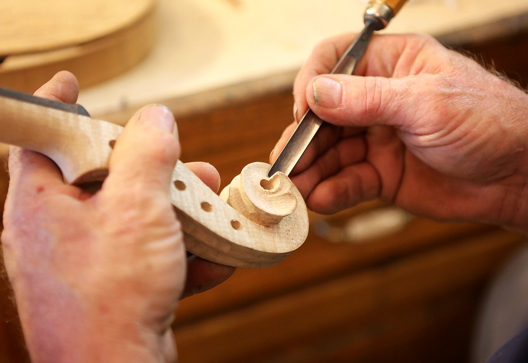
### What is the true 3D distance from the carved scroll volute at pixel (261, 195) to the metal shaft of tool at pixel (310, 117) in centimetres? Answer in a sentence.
The vector from the carved scroll volute at pixel (261, 195) to the metal shaft of tool at pixel (310, 117) has a length of 6.5 centimetres.

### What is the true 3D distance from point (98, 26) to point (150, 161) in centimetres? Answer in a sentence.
The vector from point (98, 26) to point (150, 161) has a length of 16.0 centimetres.

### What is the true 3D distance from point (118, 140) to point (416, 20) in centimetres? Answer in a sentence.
The vector from point (118, 140) to point (416, 20) has a length of 26.5 centimetres.

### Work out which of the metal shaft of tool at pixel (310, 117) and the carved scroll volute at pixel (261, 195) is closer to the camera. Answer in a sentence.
Between the metal shaft of tool at pixel (310, 117) and the carved scroll volute at pixel (261, 195), the one that comes first in depth is the carved scroll volute.

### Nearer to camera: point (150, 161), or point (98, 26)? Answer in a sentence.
Looking at point (150, 161) and point (98, 26), what sits nearer the lens is point (150, 161).

